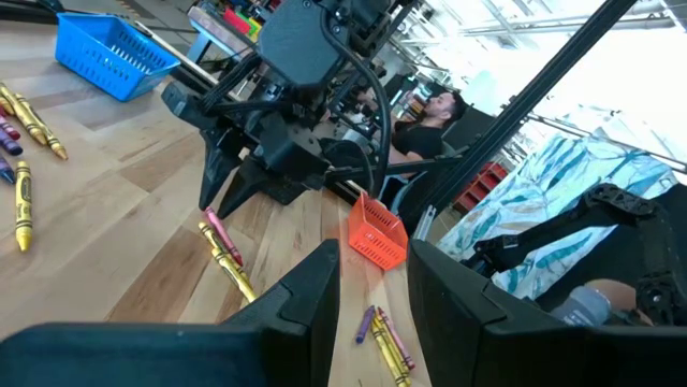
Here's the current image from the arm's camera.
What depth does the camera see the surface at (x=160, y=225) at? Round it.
34 centimeters.
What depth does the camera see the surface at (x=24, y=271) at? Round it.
23 centimeters.
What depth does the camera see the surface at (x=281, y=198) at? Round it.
55 centimeters.
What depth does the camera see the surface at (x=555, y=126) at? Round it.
341 centimeters.
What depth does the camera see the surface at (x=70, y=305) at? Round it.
23 centimeters.
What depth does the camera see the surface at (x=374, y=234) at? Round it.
60 centimeters.
